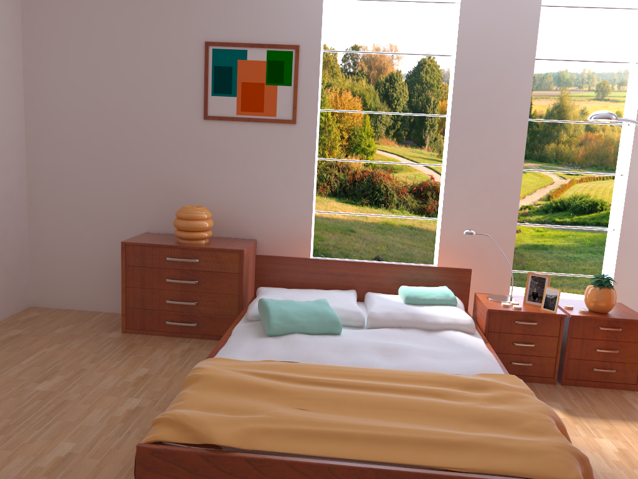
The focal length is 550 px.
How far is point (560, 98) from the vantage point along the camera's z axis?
5.41 m

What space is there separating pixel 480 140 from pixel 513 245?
2.48ft

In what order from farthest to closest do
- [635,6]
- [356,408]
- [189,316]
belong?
[635,6], [189,316], [356,408]

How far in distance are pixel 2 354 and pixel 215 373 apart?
1.72 m

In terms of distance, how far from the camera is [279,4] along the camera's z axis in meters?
3.67

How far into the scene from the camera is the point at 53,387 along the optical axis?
2.84 meters

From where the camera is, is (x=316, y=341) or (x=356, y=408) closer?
(x=356, y=408)

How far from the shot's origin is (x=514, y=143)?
3.69m

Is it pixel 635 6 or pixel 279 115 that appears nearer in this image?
pixel 279 115

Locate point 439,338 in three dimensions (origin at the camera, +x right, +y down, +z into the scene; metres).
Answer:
(0.65, 0.53, 2.97)

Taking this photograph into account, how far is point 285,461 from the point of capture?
1.76 m

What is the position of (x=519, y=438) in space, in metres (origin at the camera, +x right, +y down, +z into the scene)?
(0.69, 0.69, 1.91)

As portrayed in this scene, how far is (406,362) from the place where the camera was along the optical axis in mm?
2585

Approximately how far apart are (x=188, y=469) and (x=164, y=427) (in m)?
0.18

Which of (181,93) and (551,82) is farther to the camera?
(551,82)

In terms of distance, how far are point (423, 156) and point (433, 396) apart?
394 cm

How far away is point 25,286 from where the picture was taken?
408 cm

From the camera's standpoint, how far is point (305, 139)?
3798 mm

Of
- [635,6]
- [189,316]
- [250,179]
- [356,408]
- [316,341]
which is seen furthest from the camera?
[635,6]

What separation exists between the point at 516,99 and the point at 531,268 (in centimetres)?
256

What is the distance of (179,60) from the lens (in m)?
3.78

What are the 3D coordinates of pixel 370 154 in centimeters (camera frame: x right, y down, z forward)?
(54, -89, 583)

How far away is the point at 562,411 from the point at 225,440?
192 cm
